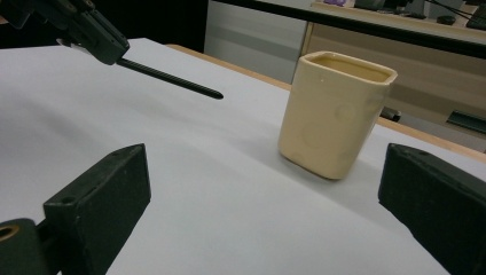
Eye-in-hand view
From one end to the other, the cup is roughly 12.9 centimetres.
The cup has a width of 8.0 centimetres.
